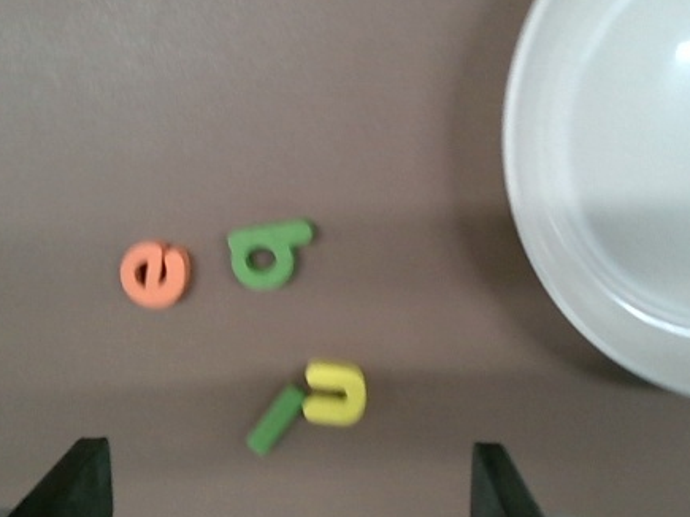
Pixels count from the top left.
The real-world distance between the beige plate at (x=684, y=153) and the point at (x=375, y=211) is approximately 11.7 cm.
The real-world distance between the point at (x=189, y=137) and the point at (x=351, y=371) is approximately 11.2 cm.
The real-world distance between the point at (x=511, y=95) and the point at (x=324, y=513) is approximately 18.5 cm.
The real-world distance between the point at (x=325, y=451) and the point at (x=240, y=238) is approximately 9.7 cm.
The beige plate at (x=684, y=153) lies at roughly 22.7 cm from the camera.
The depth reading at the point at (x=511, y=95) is 20.1 cm.
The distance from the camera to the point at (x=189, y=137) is 23.4 cm.
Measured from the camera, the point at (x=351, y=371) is 24.6 cm away.
